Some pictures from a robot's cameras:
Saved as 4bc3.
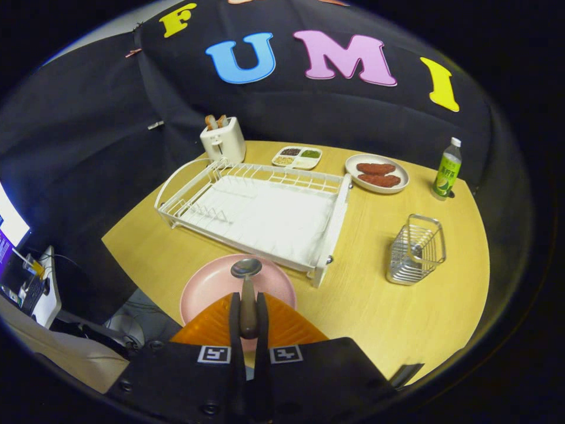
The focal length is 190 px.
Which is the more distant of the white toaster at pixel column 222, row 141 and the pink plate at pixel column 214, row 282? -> white toaster
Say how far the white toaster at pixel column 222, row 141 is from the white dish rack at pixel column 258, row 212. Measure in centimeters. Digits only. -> 30.9
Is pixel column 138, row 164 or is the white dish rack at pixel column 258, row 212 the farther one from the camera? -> pixel column 138, row 164
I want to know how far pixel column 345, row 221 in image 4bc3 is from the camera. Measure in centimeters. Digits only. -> 41.1
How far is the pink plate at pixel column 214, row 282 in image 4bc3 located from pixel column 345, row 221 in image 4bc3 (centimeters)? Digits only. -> 30.4
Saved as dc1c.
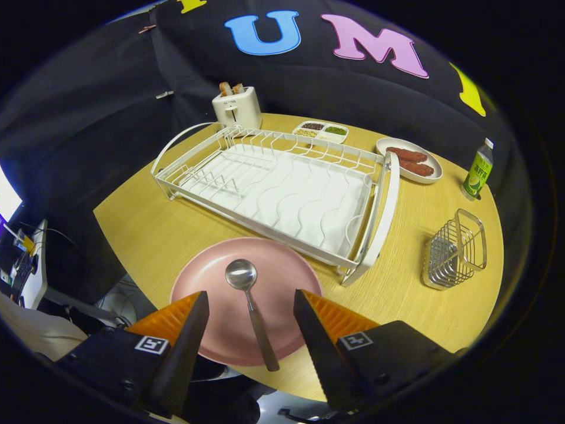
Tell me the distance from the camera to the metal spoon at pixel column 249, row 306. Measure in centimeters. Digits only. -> 21.1
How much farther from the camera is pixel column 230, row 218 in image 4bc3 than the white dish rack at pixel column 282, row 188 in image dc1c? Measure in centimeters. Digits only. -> 7.6
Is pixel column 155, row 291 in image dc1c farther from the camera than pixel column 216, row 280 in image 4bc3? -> Nope
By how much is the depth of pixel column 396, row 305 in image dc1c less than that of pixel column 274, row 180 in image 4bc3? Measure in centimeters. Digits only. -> 34.6
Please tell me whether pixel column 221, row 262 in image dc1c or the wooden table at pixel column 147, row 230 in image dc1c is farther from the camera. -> wooden table at pixel column 147, row 230 in image dc1c
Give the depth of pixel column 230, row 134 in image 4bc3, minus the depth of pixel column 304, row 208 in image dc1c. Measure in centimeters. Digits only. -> 22.1
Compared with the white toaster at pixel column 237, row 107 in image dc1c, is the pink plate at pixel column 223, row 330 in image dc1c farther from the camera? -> Nope
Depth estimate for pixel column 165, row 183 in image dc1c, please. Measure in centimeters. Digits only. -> 32.6
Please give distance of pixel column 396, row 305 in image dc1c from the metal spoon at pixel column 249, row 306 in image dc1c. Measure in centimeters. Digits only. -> 20.2
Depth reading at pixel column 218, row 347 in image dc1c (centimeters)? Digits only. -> 16.6
